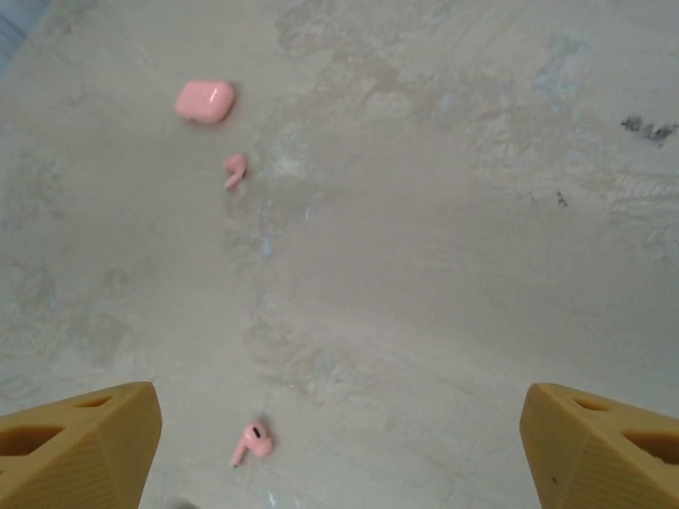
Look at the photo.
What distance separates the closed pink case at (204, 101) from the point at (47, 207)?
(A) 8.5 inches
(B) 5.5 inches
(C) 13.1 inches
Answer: A
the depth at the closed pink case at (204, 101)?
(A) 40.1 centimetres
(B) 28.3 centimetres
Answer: A
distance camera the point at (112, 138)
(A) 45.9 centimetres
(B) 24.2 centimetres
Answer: A
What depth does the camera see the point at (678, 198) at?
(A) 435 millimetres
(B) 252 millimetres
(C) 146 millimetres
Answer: B
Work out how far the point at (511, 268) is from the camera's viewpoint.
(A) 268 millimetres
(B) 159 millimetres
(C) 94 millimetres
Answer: A
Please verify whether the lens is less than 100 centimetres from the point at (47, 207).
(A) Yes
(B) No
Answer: A
